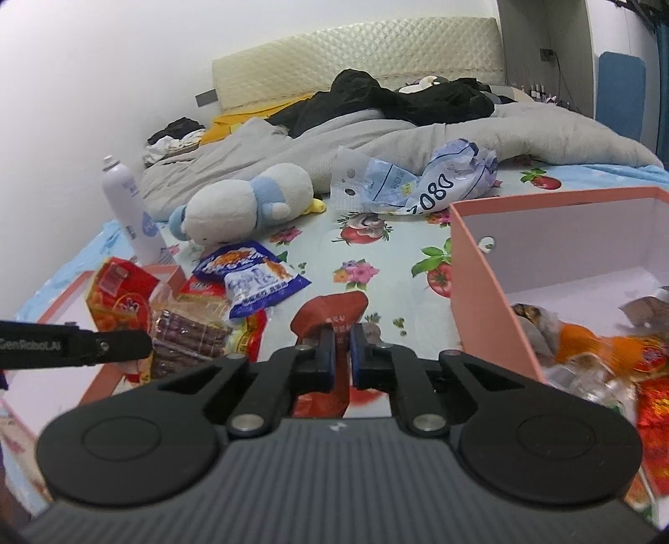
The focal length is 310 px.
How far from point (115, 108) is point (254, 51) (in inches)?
36.07

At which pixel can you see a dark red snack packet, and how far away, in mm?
(330,316), 141 mm

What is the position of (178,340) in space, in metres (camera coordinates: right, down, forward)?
(-0.111, 0.056, 0.188)

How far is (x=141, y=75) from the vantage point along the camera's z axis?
4.860 feet

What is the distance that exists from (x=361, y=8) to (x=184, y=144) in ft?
4.456

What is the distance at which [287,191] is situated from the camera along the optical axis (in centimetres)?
49.5

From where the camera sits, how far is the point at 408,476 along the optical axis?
0.136 feet

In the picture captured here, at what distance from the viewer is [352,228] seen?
487 millimetres

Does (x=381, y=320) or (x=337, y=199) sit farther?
(x=337, y=199)

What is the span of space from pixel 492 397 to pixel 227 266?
40.9 cm

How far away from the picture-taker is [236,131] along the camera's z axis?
1.020m

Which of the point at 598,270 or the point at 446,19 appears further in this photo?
the point at 446,19

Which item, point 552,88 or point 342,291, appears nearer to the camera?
point 342,291

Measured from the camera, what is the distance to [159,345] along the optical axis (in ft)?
0.578

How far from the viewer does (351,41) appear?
1.504m

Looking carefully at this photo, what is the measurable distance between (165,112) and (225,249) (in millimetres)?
1991

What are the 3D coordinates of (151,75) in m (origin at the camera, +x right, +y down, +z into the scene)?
(-1.309, -1.275, 1.578)

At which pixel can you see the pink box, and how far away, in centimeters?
(485, 301), 18.7 centimeters

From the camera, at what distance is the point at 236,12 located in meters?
1.441
